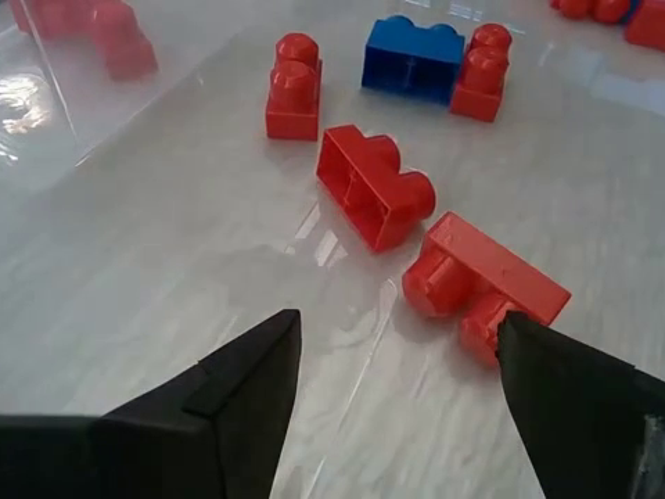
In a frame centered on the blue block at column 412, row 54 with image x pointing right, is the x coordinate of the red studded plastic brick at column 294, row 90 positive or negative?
Negative
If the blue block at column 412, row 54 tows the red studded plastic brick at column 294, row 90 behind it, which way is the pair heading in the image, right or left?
Right
